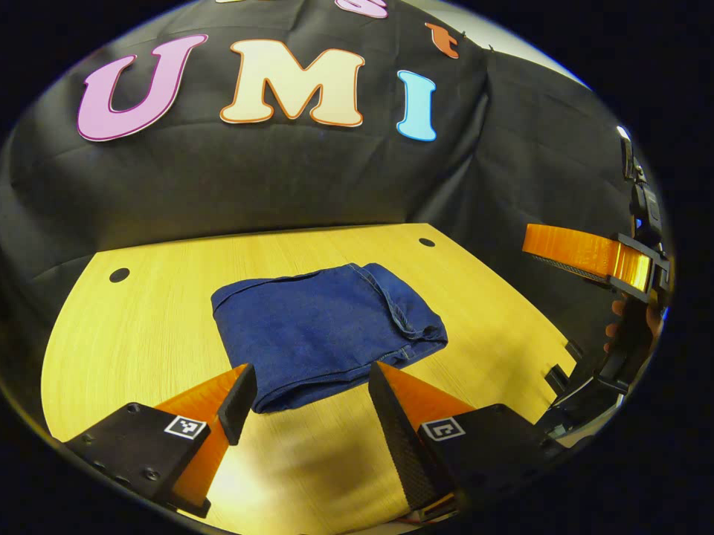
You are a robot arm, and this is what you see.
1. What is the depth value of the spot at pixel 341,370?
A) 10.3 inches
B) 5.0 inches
A
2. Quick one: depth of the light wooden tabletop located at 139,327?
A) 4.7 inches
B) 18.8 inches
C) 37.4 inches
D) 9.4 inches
D
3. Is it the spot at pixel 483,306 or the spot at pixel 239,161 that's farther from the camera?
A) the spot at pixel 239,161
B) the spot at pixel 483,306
B
